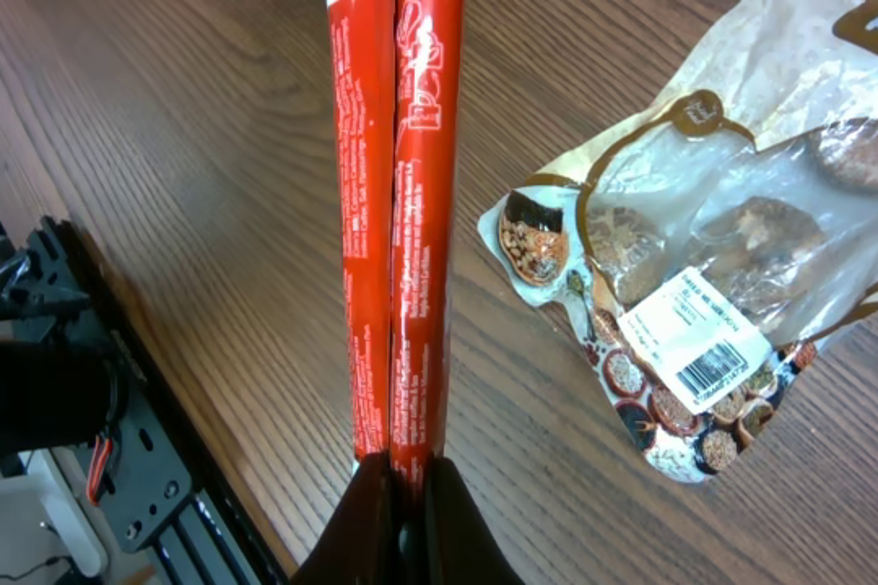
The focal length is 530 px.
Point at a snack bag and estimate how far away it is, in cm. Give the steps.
Position in the image: (722, 233)
Opposite edges: (670, 81), (864, 316)
Apparent span = sqrt((864 - 670)^2 + (316 - 81)^2) = 305 px
Real span ≈ 12.9 cm
Distance from the camera = focal length * real span / apparent span = 530 * 12.9 / 305 = 22.4 cm
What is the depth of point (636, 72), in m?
0.261
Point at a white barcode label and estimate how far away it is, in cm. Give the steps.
Position in the image: (690, 333)
Opposite edges: (653, 294), (736, 384)
Apparent span = sqrt((736 - 653)^2 + (384 - 294)^2) = 122 px
Real span ≈ 4.6 cm
Distance from the camera = focal length * real span / apparent span = 530 * 4.6 / 122 = 20.0 cm
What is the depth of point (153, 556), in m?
0.325
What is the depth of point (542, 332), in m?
0.263
